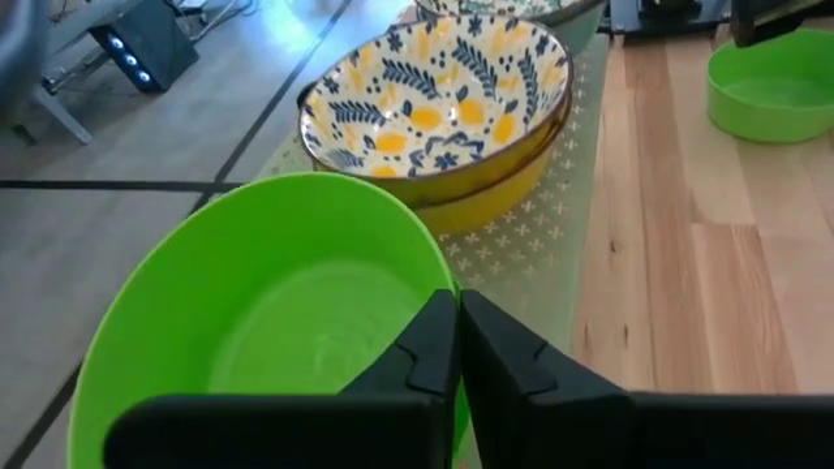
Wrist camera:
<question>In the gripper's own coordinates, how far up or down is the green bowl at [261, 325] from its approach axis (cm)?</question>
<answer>2.8 cm down</answer>
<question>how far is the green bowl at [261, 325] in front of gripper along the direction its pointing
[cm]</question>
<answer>3.9 cm</answer>
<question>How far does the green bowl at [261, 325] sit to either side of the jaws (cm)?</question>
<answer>6.9 cm to the left</answer>
